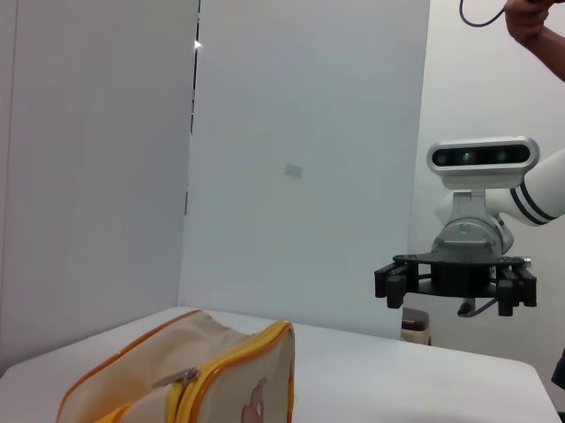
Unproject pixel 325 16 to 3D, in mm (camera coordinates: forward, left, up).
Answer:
(898, -81, 329)

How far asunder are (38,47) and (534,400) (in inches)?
27.79

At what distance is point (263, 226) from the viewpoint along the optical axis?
3.132 ft

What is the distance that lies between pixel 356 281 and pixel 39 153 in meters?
0.522

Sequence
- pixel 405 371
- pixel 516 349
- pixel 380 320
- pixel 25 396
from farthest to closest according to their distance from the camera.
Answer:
pixel 516 349, pixel 380 320, pixel 405 371, pixel 25 396

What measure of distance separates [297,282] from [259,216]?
13.6 centimetres

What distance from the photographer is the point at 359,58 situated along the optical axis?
0.884 m

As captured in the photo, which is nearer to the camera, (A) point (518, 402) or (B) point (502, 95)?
(A) point (518, 402)

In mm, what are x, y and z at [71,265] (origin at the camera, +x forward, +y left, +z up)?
(701, 266, -67)

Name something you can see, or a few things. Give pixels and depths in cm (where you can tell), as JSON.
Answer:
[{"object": "small dark jar", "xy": [415, 324], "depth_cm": 125.3}, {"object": "bag", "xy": [203, 370]}]

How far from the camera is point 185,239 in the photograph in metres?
1.006

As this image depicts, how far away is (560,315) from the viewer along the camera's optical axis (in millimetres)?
1617

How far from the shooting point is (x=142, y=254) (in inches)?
34.18

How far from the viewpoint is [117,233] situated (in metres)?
0.796

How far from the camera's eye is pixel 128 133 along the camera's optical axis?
2.631ft

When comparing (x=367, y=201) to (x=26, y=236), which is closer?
(x=26, y=236)

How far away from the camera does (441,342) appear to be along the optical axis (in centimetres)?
172.3

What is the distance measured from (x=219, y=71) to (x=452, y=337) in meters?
1.183
